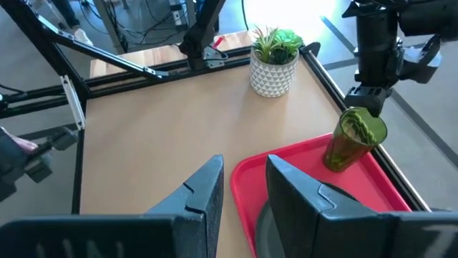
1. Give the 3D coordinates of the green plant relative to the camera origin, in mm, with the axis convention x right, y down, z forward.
(132, -216, 608)
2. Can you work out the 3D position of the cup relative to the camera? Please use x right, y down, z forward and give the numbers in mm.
(265, 6, 461)
